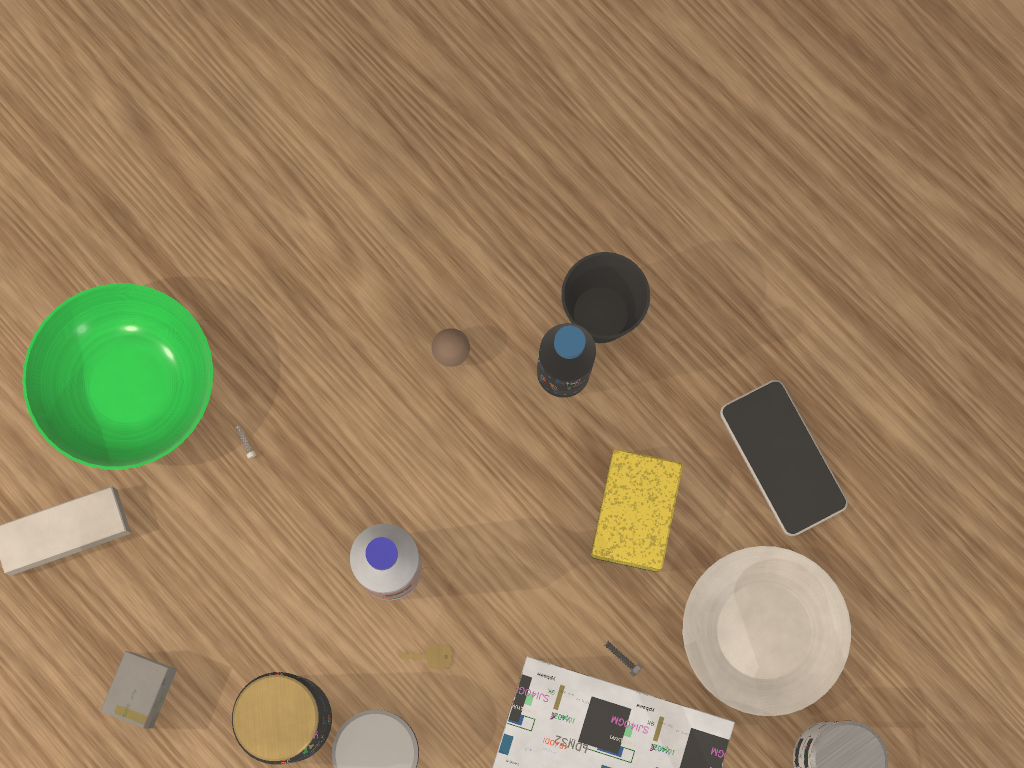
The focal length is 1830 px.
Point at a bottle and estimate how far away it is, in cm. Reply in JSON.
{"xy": [565, 360], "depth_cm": 177.5}
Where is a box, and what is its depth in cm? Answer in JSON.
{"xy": [138, 690], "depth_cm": 178.7}
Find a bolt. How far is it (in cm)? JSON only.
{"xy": [624, 659], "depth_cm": 184.1}
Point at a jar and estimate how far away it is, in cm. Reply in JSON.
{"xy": [281, 718], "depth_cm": 170.6}
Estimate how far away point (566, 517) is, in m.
1.877
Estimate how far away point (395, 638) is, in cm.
185.2
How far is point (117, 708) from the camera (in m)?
1.783
